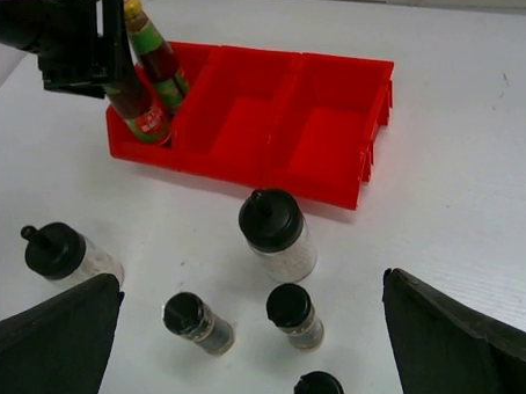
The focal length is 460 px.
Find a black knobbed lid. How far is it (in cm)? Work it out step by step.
Position in the image: (57, 247)
Edges: (25, 255), (84, 247)
Size in pixels = sqrt((84 - 25)^2 + (255 - 247)^2) = 60 px
Real size ≈ 6.3 cm
Depth = focal length * real size / size in pixels = 460 * 6.3 / 60 = 48.3 cm
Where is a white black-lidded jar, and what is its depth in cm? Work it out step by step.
Position in the image: (272, 224)
Edges: (253, 248), (305, 220)
Size in pixels = sqrt((305 - 253)^2 + (248 - 220)^2) = 59 px
Real size ≈ 5.8 cm
Depth = focal length * real size / size in pixels = 460 * 5.8 / 59 = 45.2 cm
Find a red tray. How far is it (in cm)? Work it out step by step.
Position in the image: (285, 119)
Edges: (233, 181), (261, 50)
Size in pixels = sqrt((261 - 233)^2 + (181 - 50)^2) = 134 px
Real size ≈ 17.9 cm
Depth = focal length * real size / size in pixels = 460 * 17.9 / 134 = 61.4 cm
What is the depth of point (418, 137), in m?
0.577
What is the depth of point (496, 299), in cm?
46.4
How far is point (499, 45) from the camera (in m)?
0.614
